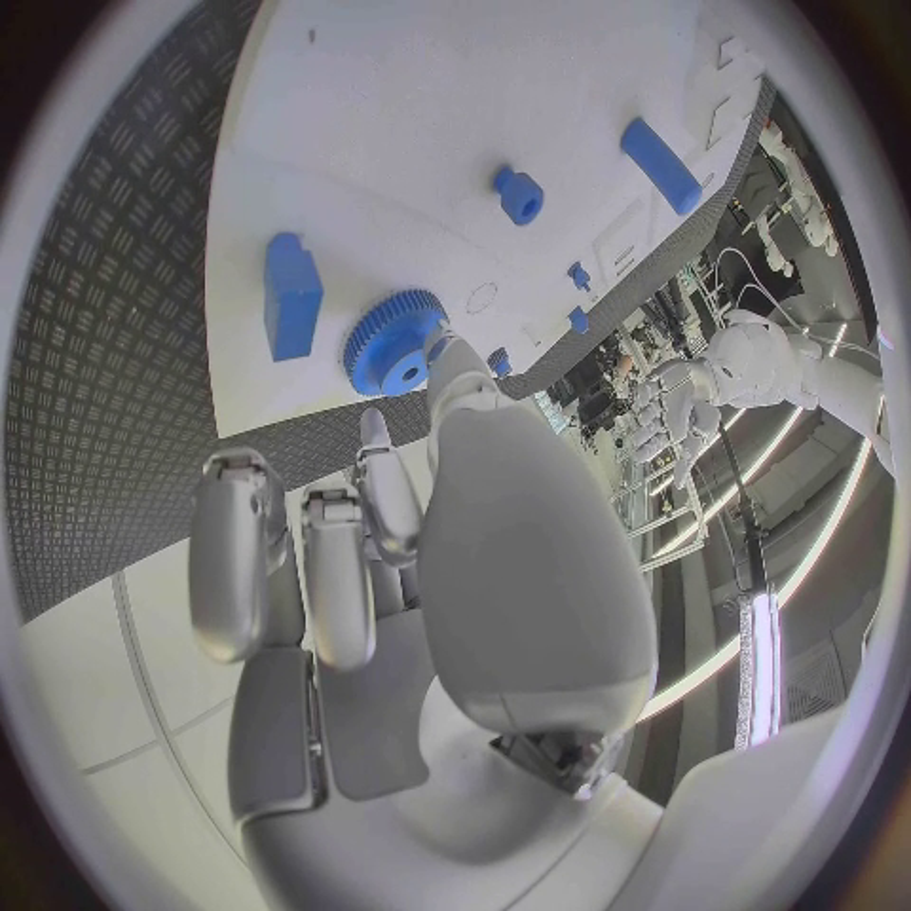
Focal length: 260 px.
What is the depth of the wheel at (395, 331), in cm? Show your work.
Real size ≈ 5.3 cm
Endpoints: (373, 396), (410, 288)
Size in pixels = sqrt((410 - 373)^2 + (396 - 288)^2) = 114 px
Distance = focal length * real size / size in pixels = 260 * 5.3 / 114 = 12.1 cm
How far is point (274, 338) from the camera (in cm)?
6.1
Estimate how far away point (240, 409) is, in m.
0.106
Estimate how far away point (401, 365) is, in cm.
12.3
